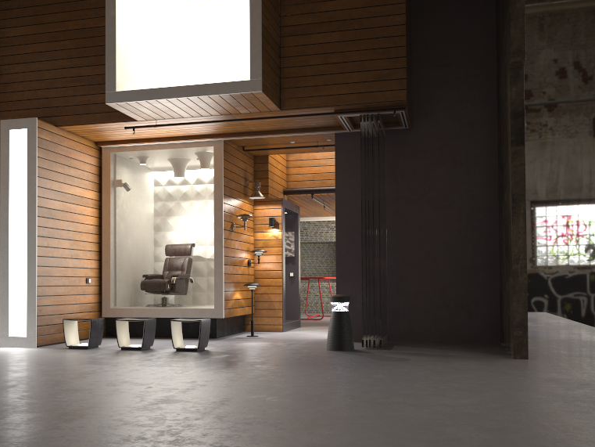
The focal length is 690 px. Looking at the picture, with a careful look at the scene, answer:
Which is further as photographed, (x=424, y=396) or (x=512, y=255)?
(x=512, y=255)

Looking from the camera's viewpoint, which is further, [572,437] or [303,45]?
[303,45]

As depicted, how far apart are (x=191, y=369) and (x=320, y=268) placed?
14.1 m

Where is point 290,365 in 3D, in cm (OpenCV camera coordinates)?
(-7, 145, 704)

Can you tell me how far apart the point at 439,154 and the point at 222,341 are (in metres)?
4.08

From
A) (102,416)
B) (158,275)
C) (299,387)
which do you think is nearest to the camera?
(102,416)

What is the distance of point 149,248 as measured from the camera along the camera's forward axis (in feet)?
40.1

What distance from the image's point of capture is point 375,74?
28.9ft

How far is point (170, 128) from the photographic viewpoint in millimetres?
9956

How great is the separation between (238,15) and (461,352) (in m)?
5.62

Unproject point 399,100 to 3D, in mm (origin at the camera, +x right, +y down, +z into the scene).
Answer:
(1259, -1509, 8743)

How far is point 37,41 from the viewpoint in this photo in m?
9.89

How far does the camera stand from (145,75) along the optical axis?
30.8ft

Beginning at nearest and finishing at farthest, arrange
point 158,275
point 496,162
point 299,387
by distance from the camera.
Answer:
point 299,387
point 496,162
point 158,275

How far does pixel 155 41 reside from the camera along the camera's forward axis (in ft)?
32.0

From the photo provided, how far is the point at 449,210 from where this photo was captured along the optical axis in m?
9.86

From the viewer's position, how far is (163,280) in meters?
11.2

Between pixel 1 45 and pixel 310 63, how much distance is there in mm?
4594

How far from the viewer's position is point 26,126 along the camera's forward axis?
926 centimetres

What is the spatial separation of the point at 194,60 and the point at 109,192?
2453mm

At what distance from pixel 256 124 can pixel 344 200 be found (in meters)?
1.70

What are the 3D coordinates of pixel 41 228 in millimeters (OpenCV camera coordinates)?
(-3470, 61, 9221)

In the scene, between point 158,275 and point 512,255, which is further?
point 158,275
